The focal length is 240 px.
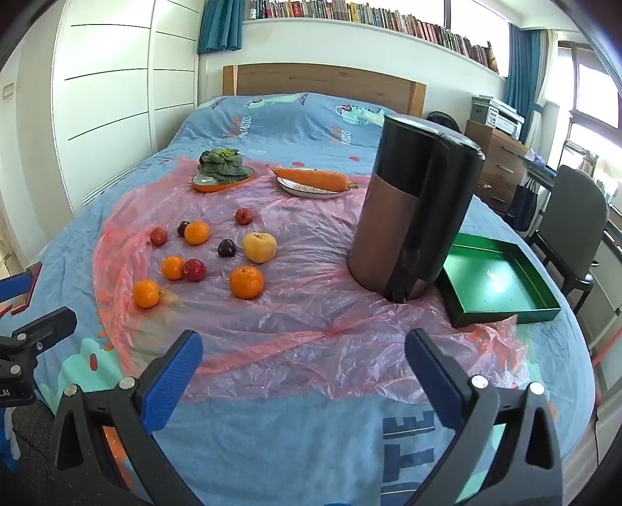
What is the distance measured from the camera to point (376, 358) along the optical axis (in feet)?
0.79

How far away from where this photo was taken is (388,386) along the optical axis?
21.6 centimetres

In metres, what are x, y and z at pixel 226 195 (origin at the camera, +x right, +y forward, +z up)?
(-0.175, 0.506, 0.147)

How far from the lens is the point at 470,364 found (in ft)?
0.71

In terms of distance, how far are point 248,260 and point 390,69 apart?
1880 millimetres

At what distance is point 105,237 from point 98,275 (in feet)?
0.38

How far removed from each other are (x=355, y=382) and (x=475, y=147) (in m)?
0.25

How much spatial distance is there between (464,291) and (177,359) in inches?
16.21

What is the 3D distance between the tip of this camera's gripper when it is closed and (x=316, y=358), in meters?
0.13

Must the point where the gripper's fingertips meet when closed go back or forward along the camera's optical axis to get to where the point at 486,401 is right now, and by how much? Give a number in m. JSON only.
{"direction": "back", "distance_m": 0.082}

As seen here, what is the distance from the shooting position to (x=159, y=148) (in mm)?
1256

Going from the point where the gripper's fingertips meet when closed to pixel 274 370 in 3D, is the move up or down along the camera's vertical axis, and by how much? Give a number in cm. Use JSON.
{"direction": "down", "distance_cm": 7.7}

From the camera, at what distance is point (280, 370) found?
0.23 m

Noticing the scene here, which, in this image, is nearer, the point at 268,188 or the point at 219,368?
the point at 219,368

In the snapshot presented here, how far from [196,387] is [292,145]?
97.2 centimetres

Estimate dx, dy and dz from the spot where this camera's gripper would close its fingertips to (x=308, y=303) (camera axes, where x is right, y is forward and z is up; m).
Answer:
(0.005, 0.169, -0.017)

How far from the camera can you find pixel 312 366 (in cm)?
23.4

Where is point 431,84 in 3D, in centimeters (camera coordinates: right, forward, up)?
(100.4, 129.7, 139.5)

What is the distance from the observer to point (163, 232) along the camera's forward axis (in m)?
0.38

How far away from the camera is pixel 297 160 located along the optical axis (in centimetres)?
76.6

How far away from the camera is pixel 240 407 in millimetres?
194

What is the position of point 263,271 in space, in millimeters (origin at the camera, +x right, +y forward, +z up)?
(-58, 343, -15)

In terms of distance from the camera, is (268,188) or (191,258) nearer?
(191,258)

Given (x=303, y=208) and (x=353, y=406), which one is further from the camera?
(x=303, y=208)

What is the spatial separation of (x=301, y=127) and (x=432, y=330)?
1116 mm

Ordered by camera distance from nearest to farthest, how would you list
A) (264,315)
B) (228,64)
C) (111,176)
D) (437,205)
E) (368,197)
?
(437,205) < (264,315) < (368,197) < (111,176) < (228,64)

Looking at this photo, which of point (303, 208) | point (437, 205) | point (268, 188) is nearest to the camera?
point (437, 205)
